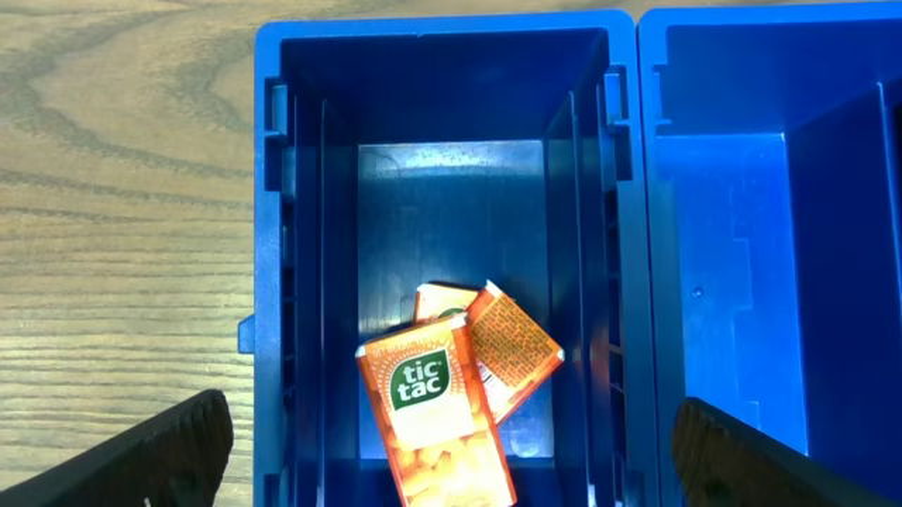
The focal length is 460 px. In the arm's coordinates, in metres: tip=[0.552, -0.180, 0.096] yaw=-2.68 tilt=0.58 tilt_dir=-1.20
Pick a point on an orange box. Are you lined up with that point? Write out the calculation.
Orange box: pixel (417, 365)
Spot straight below the gripper: (442, 383)
Error right in the picture: about -0.008 m
Error up in the picture: about 0.006 m
Picture right, in the arm's axes = (cos(yaw), sin(yaw)) = (cos(-2.68), sin(-2.68)) = (-0.895, -0.445)
Picture up, in the arm's axes = (-sin(yaw), cos(yaw)) = (0.445, -0.895)
Move = error right * picture right + error up * picture up = -0.008 * (-0.895, -0.445) + 0.006 * (0.445, -0.895) = (0.010, -0.002) m
Goal = tip + move = (0.552, -0.180) + (0.010, -0.002) = (0.562, -0.182) m
Distance to move = sqrt(0.010^2 + (-0.002)^2) = 0.010 m
Lined up (within 0.02 m)? 0.010 < 0.02, so yes
